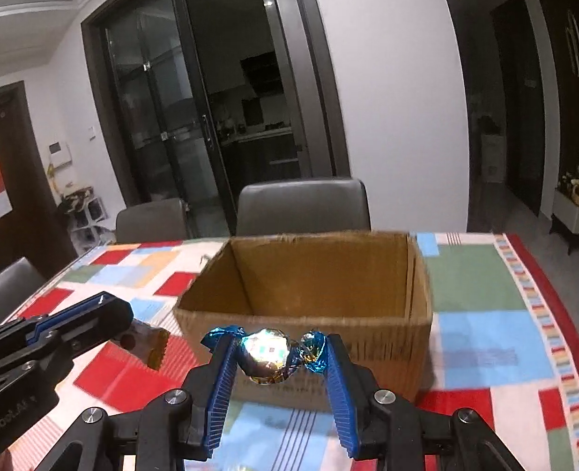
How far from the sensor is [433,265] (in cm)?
49.2

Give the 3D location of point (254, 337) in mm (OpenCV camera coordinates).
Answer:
(-15, 43, 116)

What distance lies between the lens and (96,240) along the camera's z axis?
6.134ft

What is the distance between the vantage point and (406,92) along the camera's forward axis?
43.48 inches

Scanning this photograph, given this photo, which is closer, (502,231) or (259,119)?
(502,231)

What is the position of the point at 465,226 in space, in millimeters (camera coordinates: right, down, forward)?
(905, -66, 1289)

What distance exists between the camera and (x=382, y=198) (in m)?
1.375

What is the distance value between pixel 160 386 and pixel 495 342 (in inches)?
18.81

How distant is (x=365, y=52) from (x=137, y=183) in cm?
172.7

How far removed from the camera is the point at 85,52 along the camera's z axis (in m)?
1.351

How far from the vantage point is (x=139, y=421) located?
6.2cm

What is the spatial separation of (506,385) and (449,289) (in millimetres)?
204

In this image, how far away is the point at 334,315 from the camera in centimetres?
38.5

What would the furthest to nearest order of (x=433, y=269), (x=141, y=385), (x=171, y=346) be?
(x=433, y=269), (x=171, y=346), (x=141, y=385)

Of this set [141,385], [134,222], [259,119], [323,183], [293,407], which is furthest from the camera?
[259,119]

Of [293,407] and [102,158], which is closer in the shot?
[293,407]

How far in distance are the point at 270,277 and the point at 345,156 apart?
108.6cm

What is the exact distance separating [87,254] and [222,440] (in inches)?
40.65

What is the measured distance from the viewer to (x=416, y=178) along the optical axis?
1.276 meters

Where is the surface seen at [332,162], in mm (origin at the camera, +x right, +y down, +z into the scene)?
(219, -370, 1426)

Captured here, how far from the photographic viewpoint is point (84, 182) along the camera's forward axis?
6.225ft

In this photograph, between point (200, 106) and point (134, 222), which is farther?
point (200, 106)

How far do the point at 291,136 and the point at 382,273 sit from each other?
10.561 feet
